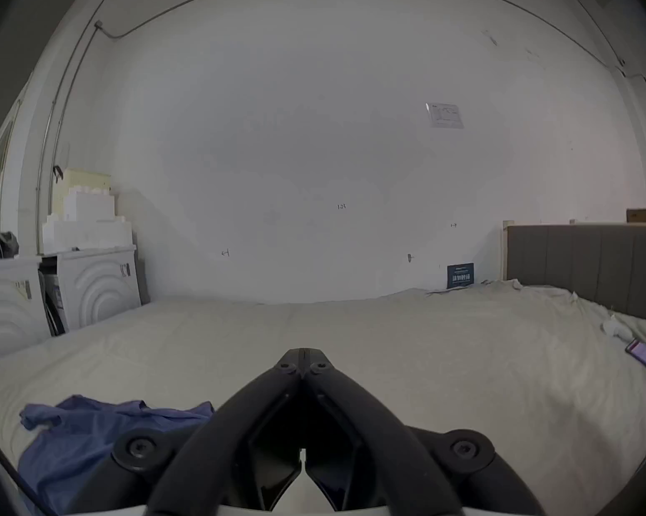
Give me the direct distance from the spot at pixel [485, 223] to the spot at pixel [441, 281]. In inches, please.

roughly 16.9 inches

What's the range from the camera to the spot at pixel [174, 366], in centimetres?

roughly 49.6 centimetres

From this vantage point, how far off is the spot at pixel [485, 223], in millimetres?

roughly 1144 millimetres

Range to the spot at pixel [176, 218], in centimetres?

roughly 121.0 centimetres

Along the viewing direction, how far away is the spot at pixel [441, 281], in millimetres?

roughly 1187 millimetres

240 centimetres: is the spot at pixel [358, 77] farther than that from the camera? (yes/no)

no

